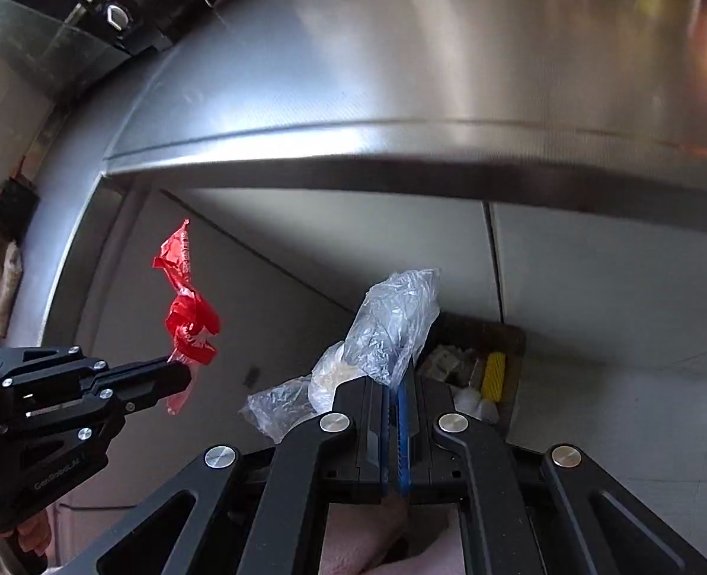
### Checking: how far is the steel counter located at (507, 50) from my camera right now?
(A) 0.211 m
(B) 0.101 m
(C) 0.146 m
C

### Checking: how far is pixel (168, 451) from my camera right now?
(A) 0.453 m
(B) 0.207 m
A

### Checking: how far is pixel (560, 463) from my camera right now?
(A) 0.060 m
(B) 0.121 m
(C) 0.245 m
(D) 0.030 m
A

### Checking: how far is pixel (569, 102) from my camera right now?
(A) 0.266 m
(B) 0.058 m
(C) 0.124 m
C

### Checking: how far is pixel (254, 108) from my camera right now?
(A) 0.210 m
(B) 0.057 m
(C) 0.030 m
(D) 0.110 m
A

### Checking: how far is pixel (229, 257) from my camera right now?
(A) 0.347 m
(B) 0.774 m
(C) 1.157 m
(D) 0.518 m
D

